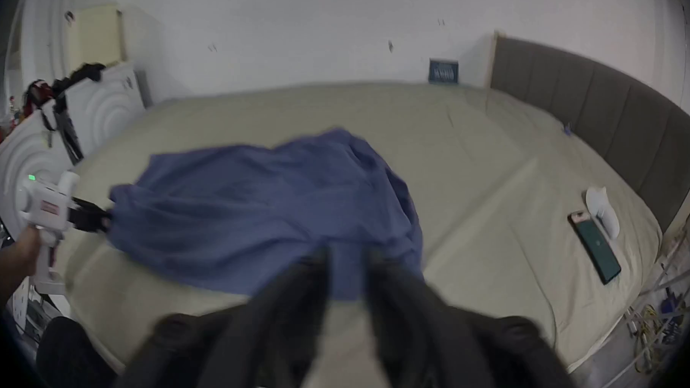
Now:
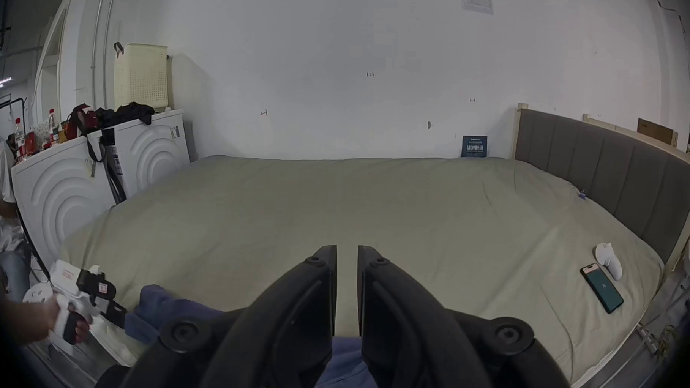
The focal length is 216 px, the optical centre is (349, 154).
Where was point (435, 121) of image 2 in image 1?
[397, 42]
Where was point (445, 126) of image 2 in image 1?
[408, 47]
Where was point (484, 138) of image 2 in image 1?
[455, 65]
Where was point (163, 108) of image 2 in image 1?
[115, 63]
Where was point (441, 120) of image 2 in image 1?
[404, 41]
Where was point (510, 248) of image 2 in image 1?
[474, 176]
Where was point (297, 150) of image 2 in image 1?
[248, 81]
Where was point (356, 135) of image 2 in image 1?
[308, 59]
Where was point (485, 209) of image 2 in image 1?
[445, 130]
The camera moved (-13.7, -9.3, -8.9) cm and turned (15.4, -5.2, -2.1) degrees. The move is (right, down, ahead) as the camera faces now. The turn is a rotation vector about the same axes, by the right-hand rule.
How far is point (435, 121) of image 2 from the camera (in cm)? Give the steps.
In image 1: (397, 42)
Lens distortion: too large to triangulate
Depth by eye ≈ 117.7 cm
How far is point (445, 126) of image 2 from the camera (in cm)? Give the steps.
In image 1: (408, 47)
Lens distortion: too large to triangulate
Depth by eye ≈ 117.9 cm
